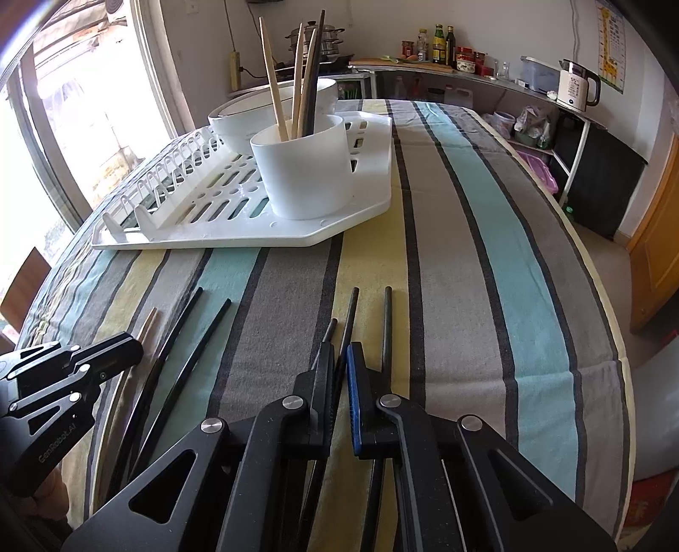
[request] Give me the range from the camera to the surface at x=436, y=179. Measure in metres.
[reply] The surface at x=436, y=179 has a depth from the camera of 0.220 m.
[request] how far away is the surface at x=495, y=250 from the camera in this shot
Measure in metres.
[reply] The z-distance from the camera to the surface at x=495, y=250 is 0.161 m.
[request] Please compare the surface at x=540, y=394 and the surface at x=353, y=115 and say which is nearer to the camera.
[reply] Looking at the surface at x=540, y=394 and the surface at x=353, y=115, what sits nearer the lens is the surface at x=540, y=394.
[request] Give an estimate of the distance between the surface at x=466, y=421 and the surface at x=461, y=83. Measure in metres.
[reply] The real-world distance between the surface at x=466, y=421 and the surface at x=461, y=83 is approximately 1.529 m.
[request] If I drew a straight line from the surface at x=495, y=250 to the surface at x=266, y=352, how long would it be, in metres?
[reply] The distance separating the surface at x=495, y=250 and the surface at x=266, y=352 is roughly 0.165 m.
[request] I need the depth offset of the surface at x=461, y=83 relative to the surface at x=466, y=421, please. Measure in metres.
[reply] The surface at x=461, y=83 is more remote from the camera than the surface at x=466, y=421 by 0.880 m.
